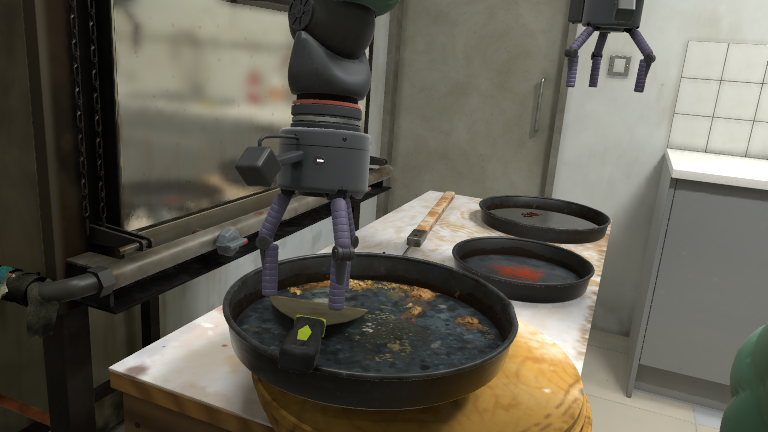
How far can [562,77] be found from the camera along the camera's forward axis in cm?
266.2

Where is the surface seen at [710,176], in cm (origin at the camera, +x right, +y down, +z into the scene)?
(109.5, -13.2, 197.2)

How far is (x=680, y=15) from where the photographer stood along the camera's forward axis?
8.002 feet

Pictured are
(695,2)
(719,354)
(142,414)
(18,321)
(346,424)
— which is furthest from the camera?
(695,2)

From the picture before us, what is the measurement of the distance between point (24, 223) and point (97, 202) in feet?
0.273

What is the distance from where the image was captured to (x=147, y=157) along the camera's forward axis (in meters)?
0.760

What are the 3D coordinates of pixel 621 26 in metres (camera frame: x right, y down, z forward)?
(0.346, -0.276, 0.856)

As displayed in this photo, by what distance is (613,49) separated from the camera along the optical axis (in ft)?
8.415

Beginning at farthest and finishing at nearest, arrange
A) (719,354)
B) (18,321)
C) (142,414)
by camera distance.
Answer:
(719,354) → (18,321) → (142,414)

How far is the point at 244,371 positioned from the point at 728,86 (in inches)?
96.00

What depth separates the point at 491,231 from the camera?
1394mm

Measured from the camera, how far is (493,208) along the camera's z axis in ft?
5.193

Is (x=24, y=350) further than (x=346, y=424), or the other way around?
(x=24, y=350)

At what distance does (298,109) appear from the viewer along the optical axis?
1.675ft

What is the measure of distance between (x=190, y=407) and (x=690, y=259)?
193.4 centimetres

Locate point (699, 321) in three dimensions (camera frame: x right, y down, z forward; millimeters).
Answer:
(1139, 381, 2121)

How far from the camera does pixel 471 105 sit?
2923 millimetres

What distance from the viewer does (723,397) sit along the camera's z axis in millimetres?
2207

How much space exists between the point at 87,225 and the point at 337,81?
41.6 cm

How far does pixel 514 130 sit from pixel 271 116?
2.053 metres

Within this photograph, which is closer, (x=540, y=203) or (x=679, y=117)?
(x=540, y=203)

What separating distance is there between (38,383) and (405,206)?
1.117 m
